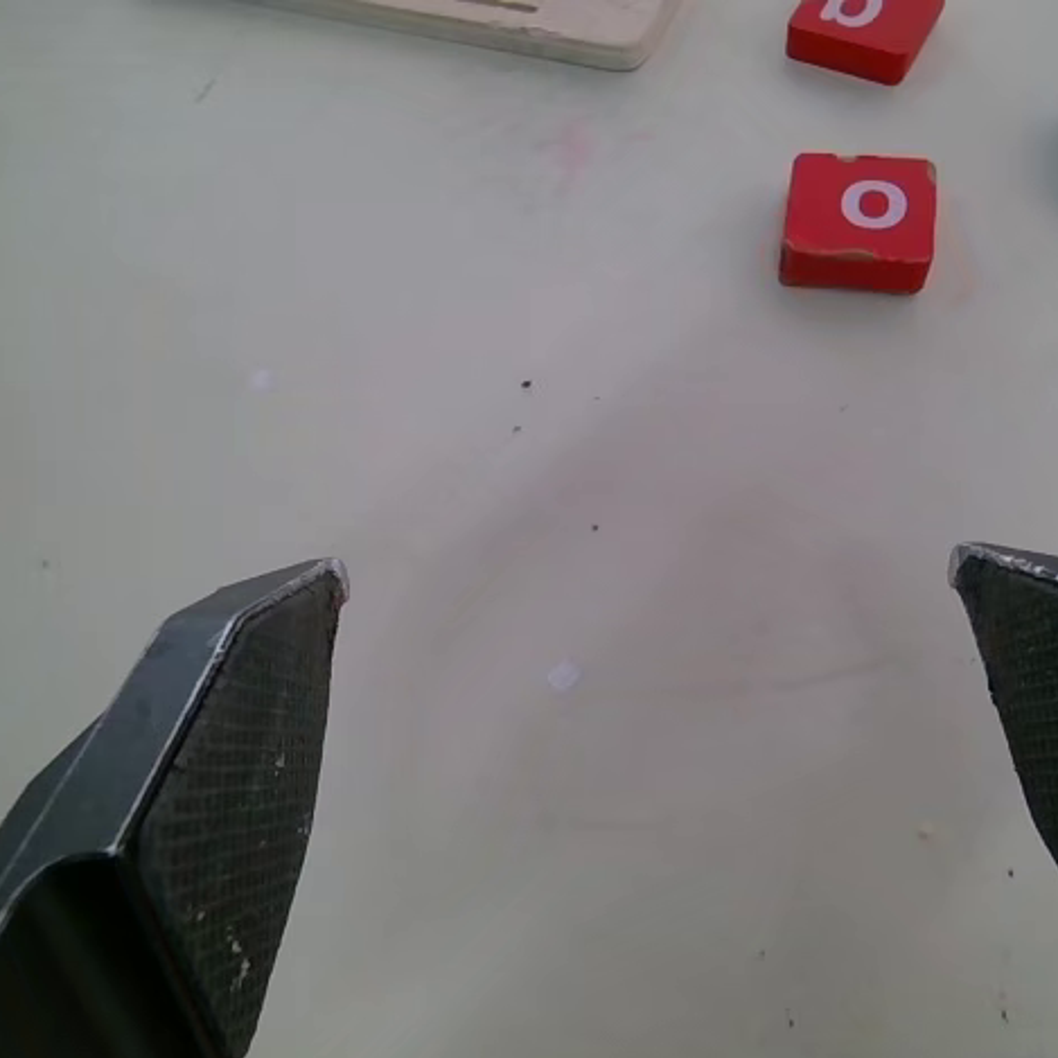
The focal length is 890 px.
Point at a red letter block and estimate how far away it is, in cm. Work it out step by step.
Pixel: (858, 213)
Endpoints: (786, 217), (932, 227)
Size in pixels = √((932 − 786)² + (227 − 217)²) = 146 px
True size ≈ 3.0 cm
Depth = focal length × true size ÷ size in pixels = 890 × 3.0 ÷ 146 = 18.3 cm
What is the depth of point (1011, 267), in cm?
18.4
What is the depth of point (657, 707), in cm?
15.3
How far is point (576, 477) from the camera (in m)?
0.177
